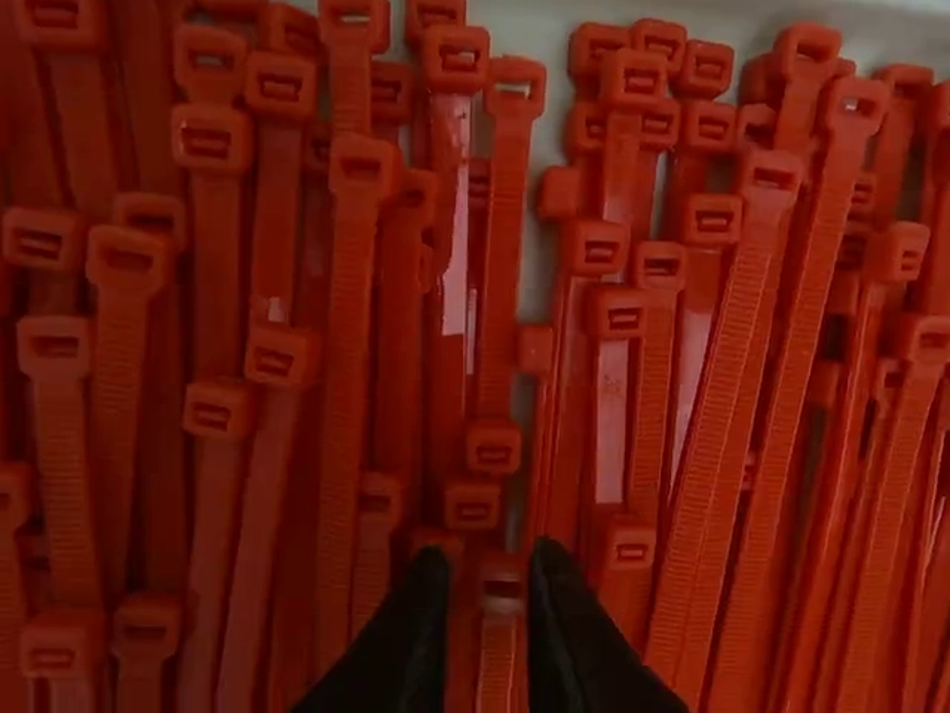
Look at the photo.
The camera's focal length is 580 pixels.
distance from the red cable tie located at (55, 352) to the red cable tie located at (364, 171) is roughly 50mm
